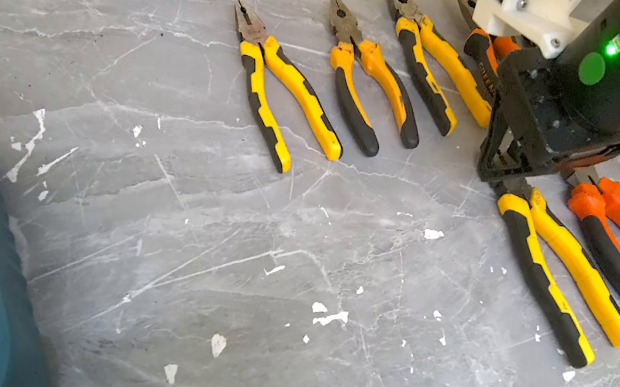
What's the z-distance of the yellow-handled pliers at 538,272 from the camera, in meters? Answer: 0.273 meters
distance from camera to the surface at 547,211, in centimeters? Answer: 30.3 centimeters
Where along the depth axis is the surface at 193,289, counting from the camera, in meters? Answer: 0.269 meters
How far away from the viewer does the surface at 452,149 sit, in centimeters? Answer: 34.2 centimeters
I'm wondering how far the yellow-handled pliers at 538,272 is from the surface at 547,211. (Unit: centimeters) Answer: 5.5 centimeters
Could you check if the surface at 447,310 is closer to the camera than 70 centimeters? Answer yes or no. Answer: yes
